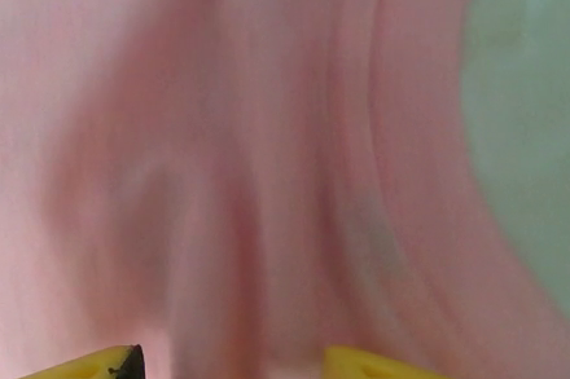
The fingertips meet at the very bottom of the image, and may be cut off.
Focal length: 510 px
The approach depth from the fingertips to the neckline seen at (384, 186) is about 16 mm.
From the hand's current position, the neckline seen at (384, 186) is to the right.
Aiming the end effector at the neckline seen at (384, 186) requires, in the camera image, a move up.
